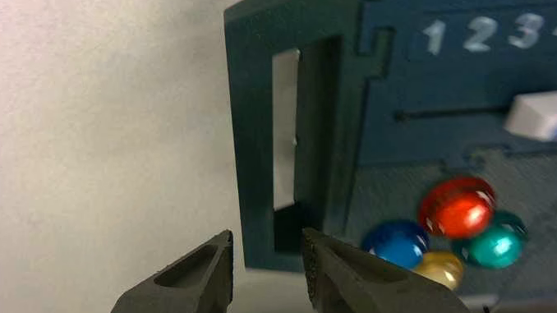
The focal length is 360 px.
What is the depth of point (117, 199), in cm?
25.8
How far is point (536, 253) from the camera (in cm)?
18.6
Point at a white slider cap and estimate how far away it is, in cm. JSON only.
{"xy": [551, 116], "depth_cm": 11.9}
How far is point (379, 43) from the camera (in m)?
0.115
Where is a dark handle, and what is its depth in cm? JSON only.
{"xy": [284, 138], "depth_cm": 23.2}
